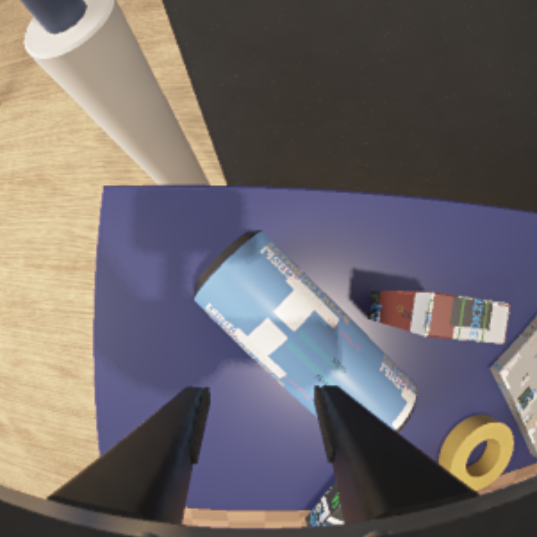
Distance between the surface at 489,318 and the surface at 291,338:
93mm
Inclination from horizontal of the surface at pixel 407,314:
90 degrees
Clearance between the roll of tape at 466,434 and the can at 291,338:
67mm
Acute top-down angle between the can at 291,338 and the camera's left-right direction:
44 degrees
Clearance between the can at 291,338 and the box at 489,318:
10mm
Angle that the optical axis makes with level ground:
87 degrees
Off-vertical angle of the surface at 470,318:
90 degrees
